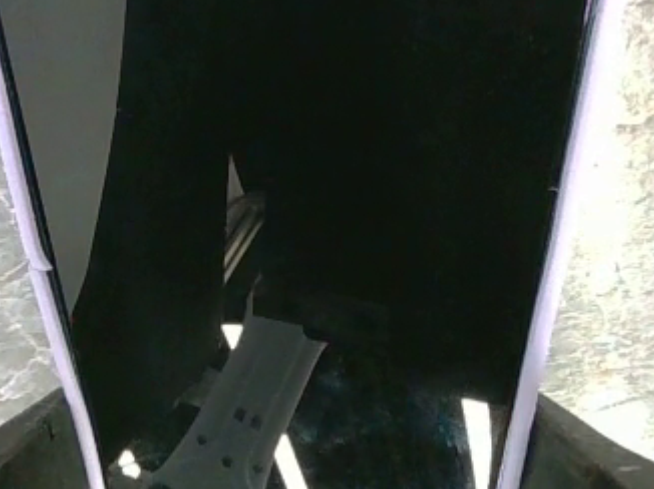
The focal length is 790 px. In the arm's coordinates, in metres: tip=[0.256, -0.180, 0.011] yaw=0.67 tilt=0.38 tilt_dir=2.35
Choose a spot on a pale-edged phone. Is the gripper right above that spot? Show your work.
Pale-edged phone: at (295, 181)
Where the gripper would land: (297, 402)
Offset right in the image ≈ 0.001 m
Offset up in the image ≈ 0.050 m
Image right, in the arm's axes = (cos(yaw), sin(yaw)) = (cos(0.67), sin(0.67)) = (0.784, 0.621)
Image up, in the arm's axes = (-sin(yaw), cos(yaw)) = (-0.621, 0.784)
Move = offset right × image right + offset up × image up = 0.001 × (0.784, 0.621) + 0.050 × (-0.621, 0.784) = (-0.030, 0.040) m
Goal = tip + move = (0.256, -0.180) + (-0.030, 0.040) = (0.226, -0.140) m
Length of the move = √((-0.030)² + 0.040²) = 0.050 m
Lined up (within 0.02 m)? 0.050 ≥ 0.02, so no
